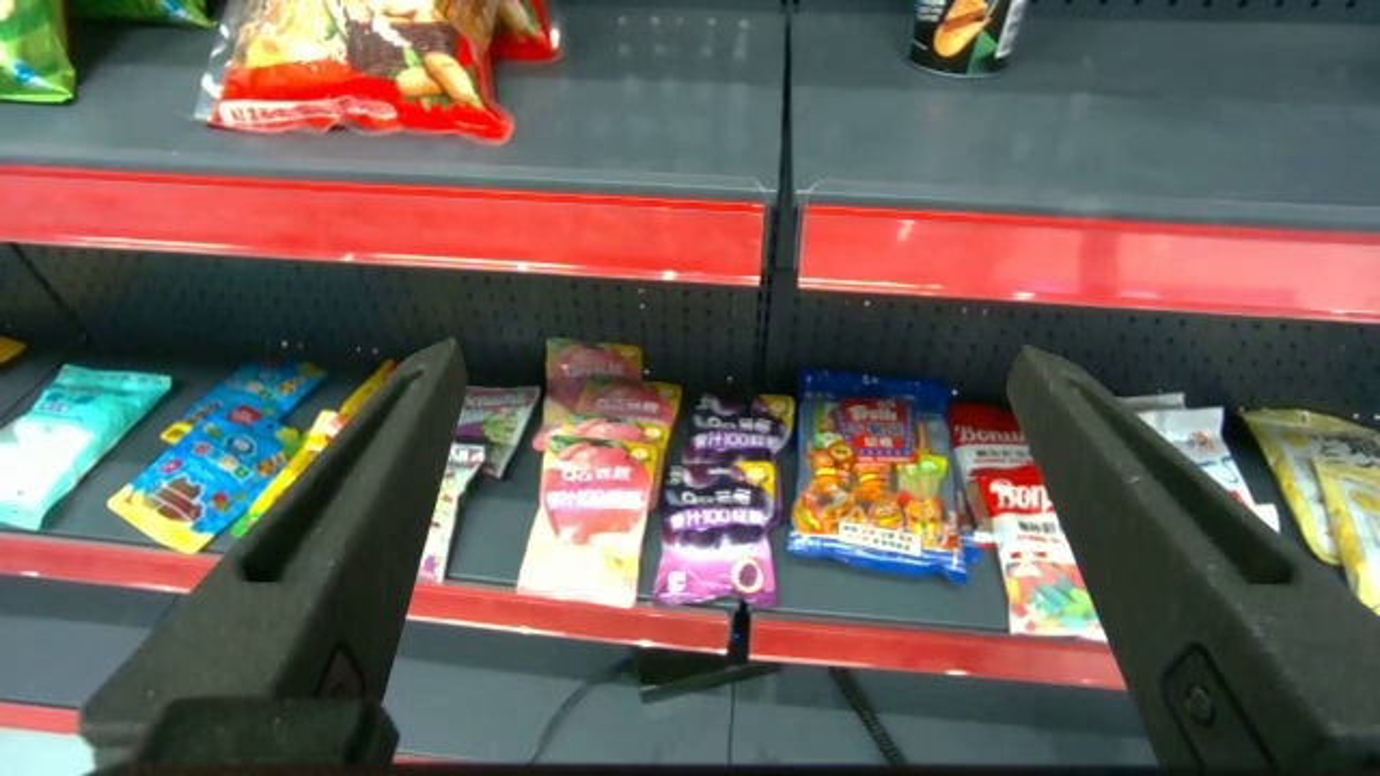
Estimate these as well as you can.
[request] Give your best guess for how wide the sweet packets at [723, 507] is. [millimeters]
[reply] 113mm.
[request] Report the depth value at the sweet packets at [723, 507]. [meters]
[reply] 0.685m.
